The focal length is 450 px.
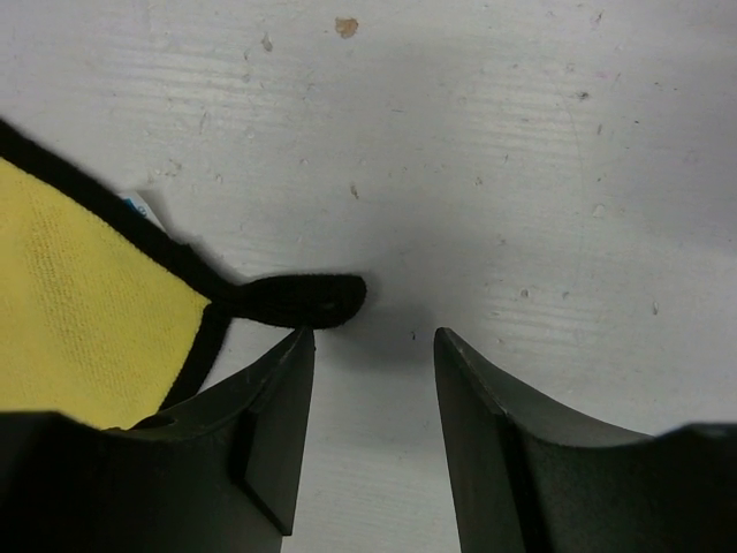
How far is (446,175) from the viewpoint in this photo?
0.14m

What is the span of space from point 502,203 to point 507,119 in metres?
0.03

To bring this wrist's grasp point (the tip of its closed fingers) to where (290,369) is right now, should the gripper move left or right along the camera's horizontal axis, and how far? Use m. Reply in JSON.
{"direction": "left", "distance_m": 0.020}

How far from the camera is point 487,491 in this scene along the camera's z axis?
0.262 ft

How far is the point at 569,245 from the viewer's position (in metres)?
0.15

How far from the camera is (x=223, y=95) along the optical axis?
5.43 inches

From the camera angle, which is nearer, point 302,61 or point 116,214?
point 302,61

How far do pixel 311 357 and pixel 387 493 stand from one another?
8.1 centimetres

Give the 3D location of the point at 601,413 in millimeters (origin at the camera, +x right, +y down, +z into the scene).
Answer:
(82, 48, 165)

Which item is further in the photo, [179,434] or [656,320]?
[656,320]

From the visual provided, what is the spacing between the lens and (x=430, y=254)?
15.0cm

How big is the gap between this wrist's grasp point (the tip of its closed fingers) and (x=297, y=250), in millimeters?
39

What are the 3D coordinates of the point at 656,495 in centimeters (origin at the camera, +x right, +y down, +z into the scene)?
(2.4, 1.8, 3.8)

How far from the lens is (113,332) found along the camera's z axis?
16.8 centimetres

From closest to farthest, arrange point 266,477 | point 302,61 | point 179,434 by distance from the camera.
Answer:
1. point 179,434
2. point 266,477
3. point 302,61

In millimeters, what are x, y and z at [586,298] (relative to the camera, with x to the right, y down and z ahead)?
(70, 5, 151)

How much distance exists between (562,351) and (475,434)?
0.08m

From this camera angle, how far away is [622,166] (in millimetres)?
137

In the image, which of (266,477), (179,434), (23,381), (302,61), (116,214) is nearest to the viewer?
(179,434)

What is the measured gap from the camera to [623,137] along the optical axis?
5.27 inches

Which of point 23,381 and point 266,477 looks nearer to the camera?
point 266,477

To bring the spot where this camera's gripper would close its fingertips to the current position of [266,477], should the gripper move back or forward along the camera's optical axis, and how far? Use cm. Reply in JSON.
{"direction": "back", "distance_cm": 6.1}

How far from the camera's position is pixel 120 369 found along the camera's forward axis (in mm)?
174

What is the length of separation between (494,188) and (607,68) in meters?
0.04

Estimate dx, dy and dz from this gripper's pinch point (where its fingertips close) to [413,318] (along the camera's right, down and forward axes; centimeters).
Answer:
(1.4, -0.6, 0.9)

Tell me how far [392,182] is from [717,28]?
0.10 metres

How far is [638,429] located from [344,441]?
0.363 ft
